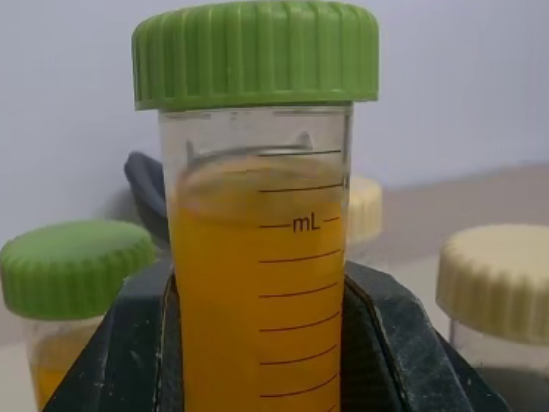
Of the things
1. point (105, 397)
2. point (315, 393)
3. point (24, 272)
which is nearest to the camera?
point (105, 397)

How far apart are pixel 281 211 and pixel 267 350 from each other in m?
0.02

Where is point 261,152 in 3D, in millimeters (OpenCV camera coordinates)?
(-2, -7, 76)

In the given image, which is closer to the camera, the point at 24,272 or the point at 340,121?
the point at 340,121

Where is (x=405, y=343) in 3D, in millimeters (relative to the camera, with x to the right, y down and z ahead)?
(15, 16, 72)

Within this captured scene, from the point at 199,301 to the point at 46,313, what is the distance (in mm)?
66

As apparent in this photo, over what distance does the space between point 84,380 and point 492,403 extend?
0.04 metres

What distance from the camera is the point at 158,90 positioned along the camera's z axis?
76 millimetres

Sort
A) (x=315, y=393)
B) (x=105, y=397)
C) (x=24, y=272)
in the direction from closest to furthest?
(x=105, y=397) → (x=315, y=393) → (x=24, y=272)

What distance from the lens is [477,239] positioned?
0.442ft

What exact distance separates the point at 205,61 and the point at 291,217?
0.074 ft

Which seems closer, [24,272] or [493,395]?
[493,395]

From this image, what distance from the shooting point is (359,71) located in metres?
0.08

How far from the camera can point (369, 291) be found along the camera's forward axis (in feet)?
0.27

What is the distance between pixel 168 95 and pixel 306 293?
1.25 inches

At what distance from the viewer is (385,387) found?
6.7 cm

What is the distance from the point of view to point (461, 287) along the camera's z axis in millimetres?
126

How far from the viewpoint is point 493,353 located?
12.5 cm

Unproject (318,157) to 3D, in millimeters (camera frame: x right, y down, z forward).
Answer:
(6, -6, 78)

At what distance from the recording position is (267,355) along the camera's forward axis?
0.08 m

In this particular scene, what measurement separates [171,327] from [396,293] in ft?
0.10

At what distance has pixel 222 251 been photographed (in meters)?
0.08

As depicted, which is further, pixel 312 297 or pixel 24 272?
pixel 24 272
